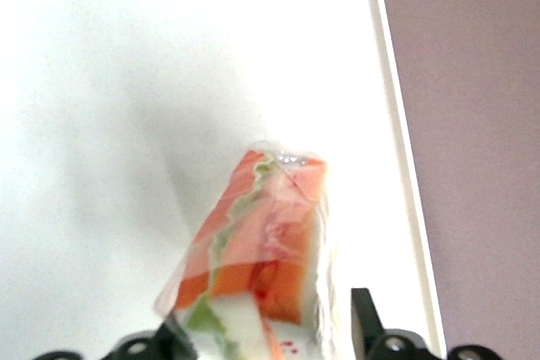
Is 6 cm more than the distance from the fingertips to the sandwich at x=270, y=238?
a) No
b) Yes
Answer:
b
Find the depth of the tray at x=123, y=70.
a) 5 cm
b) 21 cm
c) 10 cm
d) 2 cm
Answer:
b
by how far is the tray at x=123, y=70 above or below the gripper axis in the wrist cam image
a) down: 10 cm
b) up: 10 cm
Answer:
b
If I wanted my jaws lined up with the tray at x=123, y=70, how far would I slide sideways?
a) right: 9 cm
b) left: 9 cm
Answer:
b
